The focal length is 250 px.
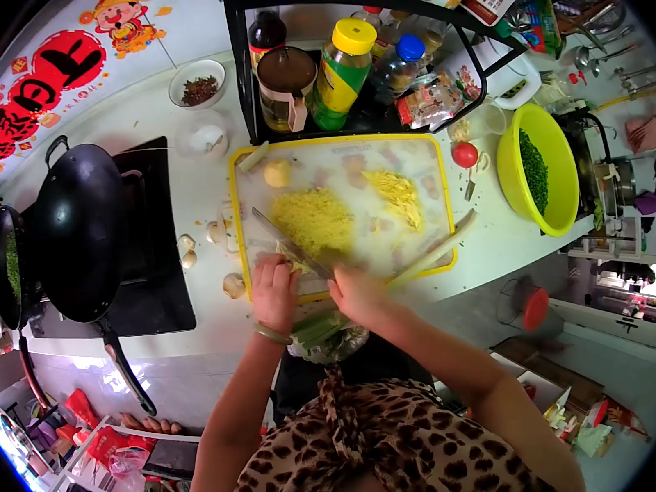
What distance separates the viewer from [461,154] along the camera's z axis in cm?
48.8

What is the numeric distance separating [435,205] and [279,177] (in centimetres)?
32.2

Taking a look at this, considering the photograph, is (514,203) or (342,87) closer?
(342,87)

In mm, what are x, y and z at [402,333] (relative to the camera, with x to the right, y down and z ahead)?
(105, 125, 332)

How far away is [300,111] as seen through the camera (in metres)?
0.323

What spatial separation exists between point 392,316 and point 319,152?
0.316m

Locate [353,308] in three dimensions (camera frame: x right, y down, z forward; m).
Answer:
(0.037, 0.090, 0.356)

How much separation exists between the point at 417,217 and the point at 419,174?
0.099m

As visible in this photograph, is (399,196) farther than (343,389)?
Yes

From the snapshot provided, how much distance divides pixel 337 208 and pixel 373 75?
248 millimetres

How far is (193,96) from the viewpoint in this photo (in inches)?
15.26

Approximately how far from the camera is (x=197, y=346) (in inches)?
17.57

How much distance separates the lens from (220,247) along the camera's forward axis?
16.82 inches

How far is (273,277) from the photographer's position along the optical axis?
15.04 inches

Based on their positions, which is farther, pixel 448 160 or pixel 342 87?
pixel 448 160

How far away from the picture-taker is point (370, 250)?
468 mm

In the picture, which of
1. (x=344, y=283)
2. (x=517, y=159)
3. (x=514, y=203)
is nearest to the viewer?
(x=344, y=283)

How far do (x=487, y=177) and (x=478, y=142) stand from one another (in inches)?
3.70

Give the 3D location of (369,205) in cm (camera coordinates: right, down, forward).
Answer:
(7.8, -7.6, 46.8)

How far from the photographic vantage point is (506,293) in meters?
1.512

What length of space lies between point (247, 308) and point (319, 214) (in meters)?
0.222

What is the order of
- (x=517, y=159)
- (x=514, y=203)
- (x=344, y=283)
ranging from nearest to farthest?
(x=344, y=283), (x=517, y=159), (x=514, y=203)

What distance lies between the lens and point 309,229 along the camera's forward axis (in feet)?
1.409
